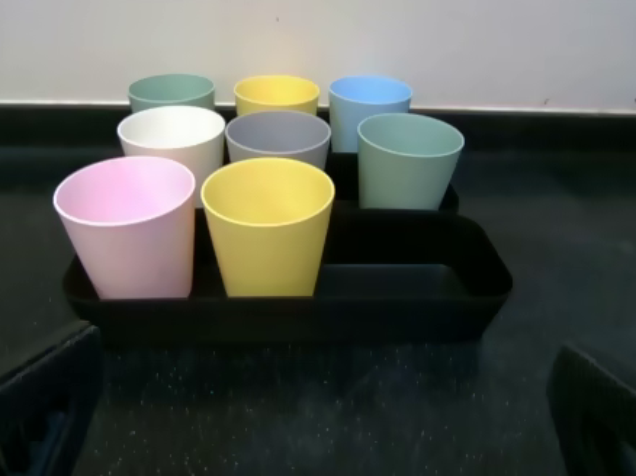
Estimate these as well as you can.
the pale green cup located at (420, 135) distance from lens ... 0.362 metres
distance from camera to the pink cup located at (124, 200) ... 0.277 metres
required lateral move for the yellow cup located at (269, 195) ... left
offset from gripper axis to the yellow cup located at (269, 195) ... 0.034 metres left, then 0.046 metres down
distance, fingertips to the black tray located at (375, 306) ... 0.169 metres
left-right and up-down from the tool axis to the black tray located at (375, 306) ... 0.031 metres right, then 0.087 metres down
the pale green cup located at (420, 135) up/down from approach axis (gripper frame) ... 0.033 metres down
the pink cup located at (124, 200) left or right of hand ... left
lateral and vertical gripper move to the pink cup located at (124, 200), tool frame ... 0.117 metres left, then 0.042 metres down
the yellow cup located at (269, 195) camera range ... 0.296 metres
